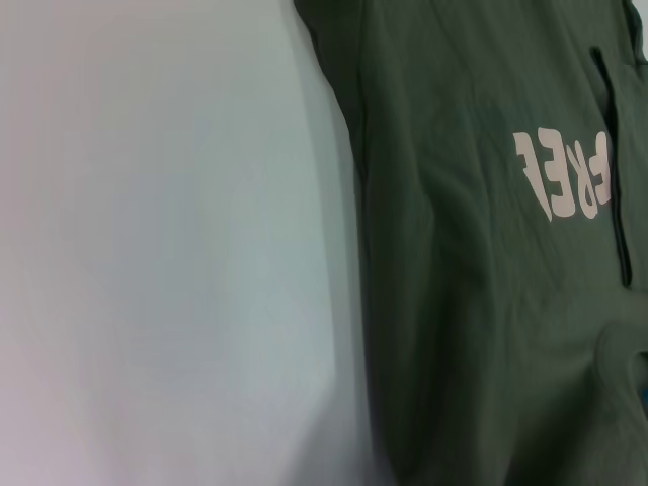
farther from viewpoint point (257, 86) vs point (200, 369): point (257, 86)
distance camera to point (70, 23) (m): 0.156
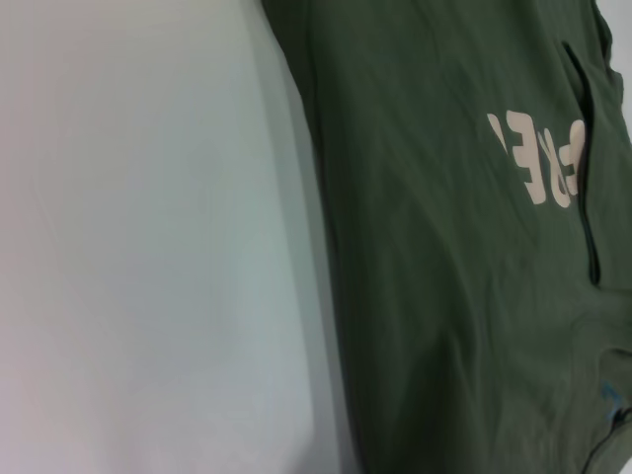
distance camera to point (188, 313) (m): 0.163
